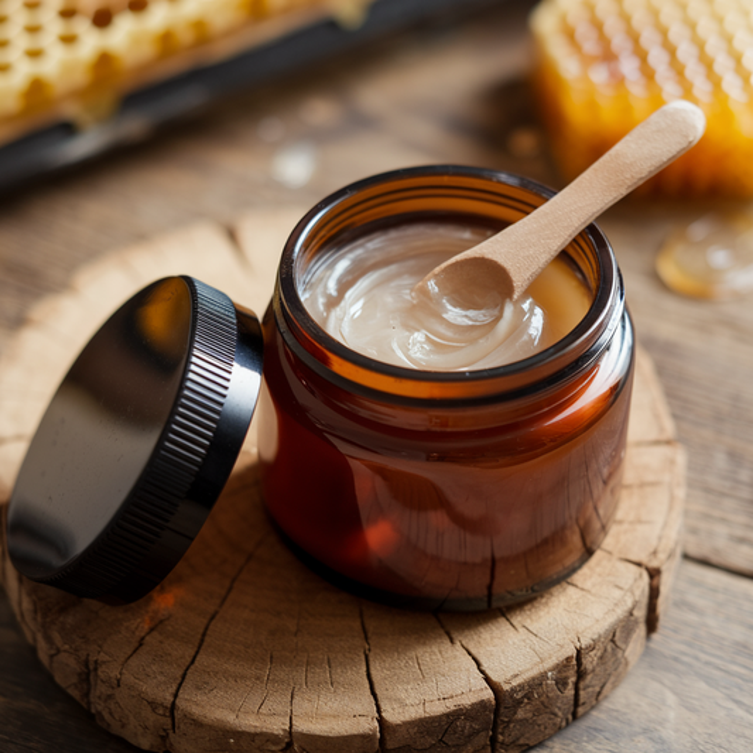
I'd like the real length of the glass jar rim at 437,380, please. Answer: 6.1cm
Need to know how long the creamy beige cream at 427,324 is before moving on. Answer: 5.3cm
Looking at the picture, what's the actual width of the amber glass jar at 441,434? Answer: 6.7cm
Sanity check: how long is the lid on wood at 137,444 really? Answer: 6.2cm
